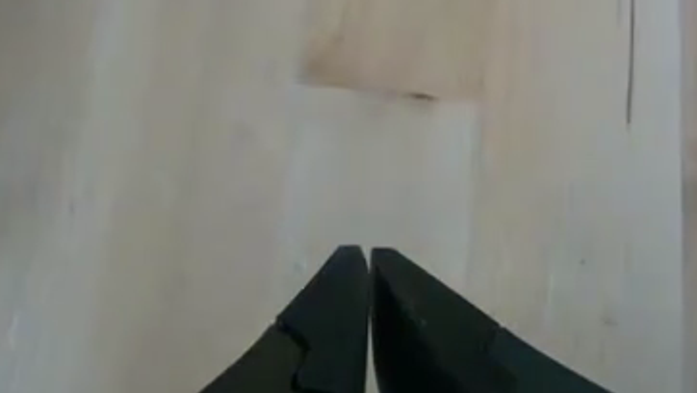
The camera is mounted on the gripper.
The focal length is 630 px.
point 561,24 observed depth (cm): 15.2
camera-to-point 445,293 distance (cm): 8.7
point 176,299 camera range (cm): 13.9
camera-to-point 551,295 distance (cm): 14.0
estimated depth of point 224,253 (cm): 14.1
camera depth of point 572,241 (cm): 14.2
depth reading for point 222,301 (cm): 13.9
